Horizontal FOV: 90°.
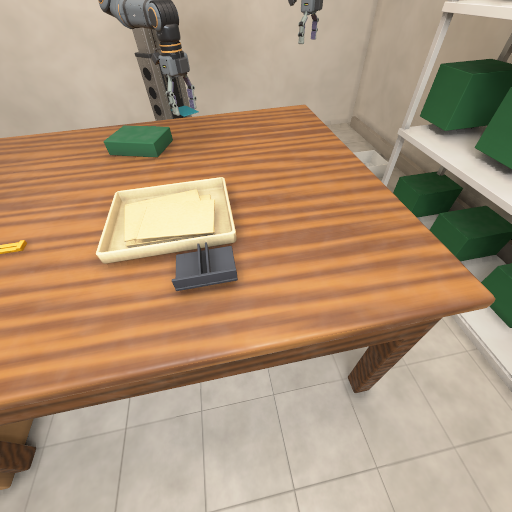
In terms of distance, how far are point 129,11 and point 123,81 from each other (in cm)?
190.5

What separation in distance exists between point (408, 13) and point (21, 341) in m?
2.94

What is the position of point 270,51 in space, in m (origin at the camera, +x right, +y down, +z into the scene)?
(0.133, -1.872, 2.334)

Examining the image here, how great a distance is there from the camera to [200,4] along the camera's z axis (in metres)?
2.03

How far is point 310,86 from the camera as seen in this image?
260.6 centimetres

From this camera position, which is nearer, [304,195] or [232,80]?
[304,195]

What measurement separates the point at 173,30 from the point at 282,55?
2121 mm

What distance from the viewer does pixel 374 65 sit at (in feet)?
7.87

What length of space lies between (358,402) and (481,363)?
1.940ft

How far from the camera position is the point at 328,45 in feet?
7.82

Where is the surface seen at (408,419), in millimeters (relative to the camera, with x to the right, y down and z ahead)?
(592, 634, 989)

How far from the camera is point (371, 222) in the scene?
0.66m

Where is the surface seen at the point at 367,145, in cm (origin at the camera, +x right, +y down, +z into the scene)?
(111.4, -110.4, 254.7)

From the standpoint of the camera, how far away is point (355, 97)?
9.080 feet

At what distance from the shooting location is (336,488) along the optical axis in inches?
34.06

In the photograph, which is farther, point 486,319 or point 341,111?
point 341,111

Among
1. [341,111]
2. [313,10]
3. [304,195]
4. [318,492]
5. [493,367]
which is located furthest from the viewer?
[341,111]

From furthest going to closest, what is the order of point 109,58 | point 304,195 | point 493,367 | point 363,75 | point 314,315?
point 363,75
point 109,58
point 493,367
point 304,195
point 314,315

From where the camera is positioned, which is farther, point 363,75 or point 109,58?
point 363,75

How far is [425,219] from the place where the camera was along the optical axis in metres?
1.69

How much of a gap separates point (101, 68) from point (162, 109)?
4.442 feet

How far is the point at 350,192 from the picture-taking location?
29.63 inches

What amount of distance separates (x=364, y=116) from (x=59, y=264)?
3.02 m
